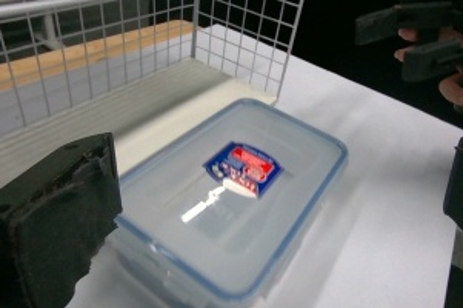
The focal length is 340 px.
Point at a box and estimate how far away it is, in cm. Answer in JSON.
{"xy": [222, 196], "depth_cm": 23.4}
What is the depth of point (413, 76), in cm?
24.4
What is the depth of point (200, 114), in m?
0.400
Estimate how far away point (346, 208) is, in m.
0.341
